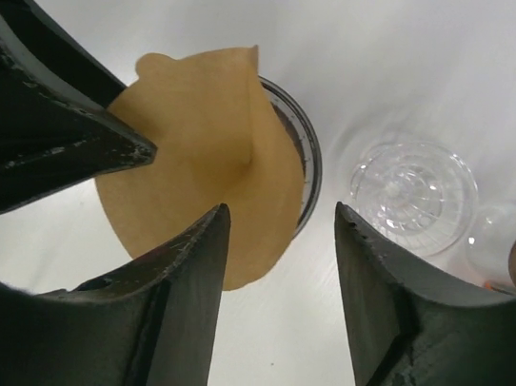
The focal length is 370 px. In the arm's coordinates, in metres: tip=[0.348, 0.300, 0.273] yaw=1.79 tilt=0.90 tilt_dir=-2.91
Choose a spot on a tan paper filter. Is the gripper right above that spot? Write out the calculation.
Tan paper filter: pixel (227, 150)
Going straight down, the gripper lands at: (286, 185)
Error right in the picture ~ -0.027 m
Error up in the picture ~ 0.026 m
Picture right, in the arm's axes = (cos(yaw), sin(yaw)) = (cos(1.79), sin(1.79)) = (-0.217, 0.976)
Picture up, in the arm's axes = (-sin(yaw), cos(yaw)) = (-0.976, -0.217)
Move = error right * picture right + error up * picture up = -0.027 * (-0.217, 0.976) + 0.026 * (-0.976, -0.217) = (-0.020, -0.032) m
Goal = tip + move = (0.348, 0.300) + (-0.020, -0.032) = (0.328, 0.268) m
Distance to move = sqrt((-0.020)**2 + (-0.032)**2) = 0.038 m
Lined up (within 0.02 m)? 0.038 >= 0.02, so no
